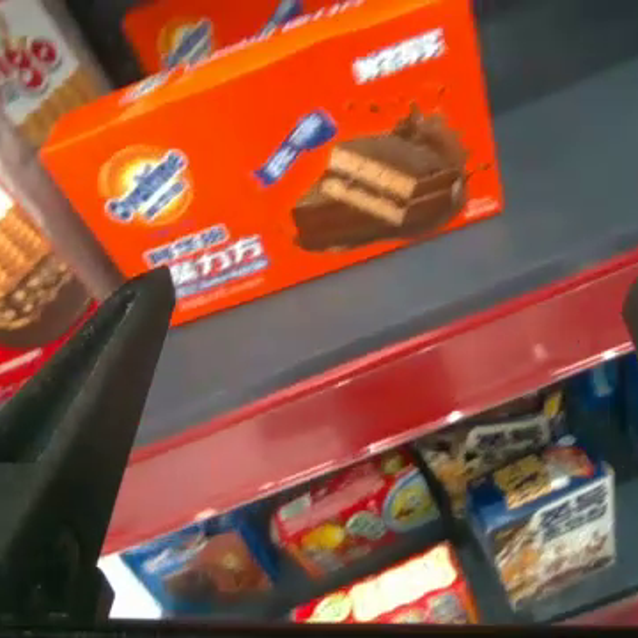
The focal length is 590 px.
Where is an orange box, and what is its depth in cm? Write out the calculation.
Position in the image: (300, 160)
Edge pixels: (88, 226), (484, 85)
Span in pixels = √((484 - 88)² + (226 - 85)²) = 420 px
Real span ≈ 17.1 cm
Depth = focal length × real span / span in pixels = 590 × 17.1 / 420 = 24.0 cm
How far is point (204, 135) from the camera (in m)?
0.227
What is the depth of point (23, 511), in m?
0.070
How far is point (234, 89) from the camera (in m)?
0.217
